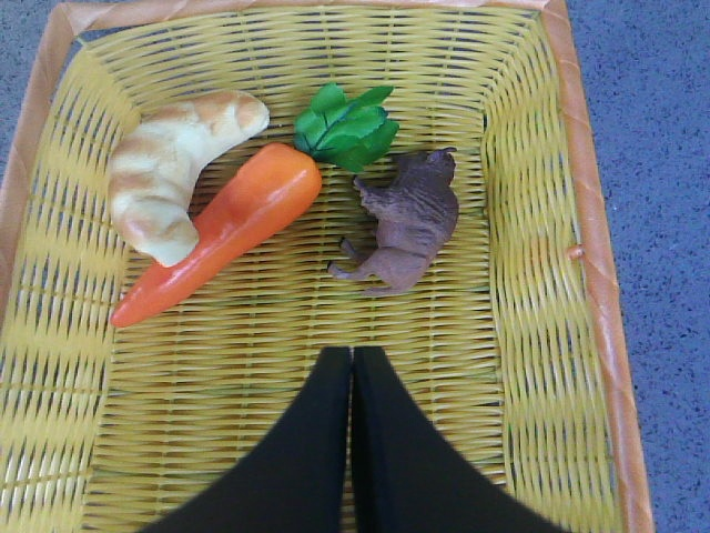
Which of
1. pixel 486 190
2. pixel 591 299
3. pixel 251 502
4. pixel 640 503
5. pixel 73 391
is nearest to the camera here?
pixel 251 502

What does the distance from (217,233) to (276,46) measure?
11.7 cm

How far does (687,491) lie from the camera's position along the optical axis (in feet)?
0.933

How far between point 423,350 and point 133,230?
0.164 m

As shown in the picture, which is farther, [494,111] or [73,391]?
[494,111]

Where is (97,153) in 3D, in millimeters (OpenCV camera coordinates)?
(-144, -56, 311)

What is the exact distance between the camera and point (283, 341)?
307 mm

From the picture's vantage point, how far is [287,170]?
29.8 centimetres

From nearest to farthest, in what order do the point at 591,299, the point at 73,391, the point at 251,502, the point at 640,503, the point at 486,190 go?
the point at 251,502 < the point at 640,503 < the point at 591,299 < the point at 73,391 < the point at 486,190

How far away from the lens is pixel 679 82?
0.353 meters

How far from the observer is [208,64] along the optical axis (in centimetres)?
32.5

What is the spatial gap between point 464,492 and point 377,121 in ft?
0.874

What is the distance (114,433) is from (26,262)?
100 mm

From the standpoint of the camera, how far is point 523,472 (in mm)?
272

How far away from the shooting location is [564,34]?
293mm

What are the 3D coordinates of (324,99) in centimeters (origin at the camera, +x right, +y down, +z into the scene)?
(-1.5, -8.4, 29.9)

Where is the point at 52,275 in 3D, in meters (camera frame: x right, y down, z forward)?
(-0.151, 0.011, 0.279)

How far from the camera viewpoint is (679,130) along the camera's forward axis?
34.4cm

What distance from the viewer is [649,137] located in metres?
0.343

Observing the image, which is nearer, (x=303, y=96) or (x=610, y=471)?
(x=610, y=471)

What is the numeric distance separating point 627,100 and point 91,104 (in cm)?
32.5

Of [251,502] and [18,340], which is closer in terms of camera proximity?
[251,502]

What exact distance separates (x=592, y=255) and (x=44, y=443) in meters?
0.274
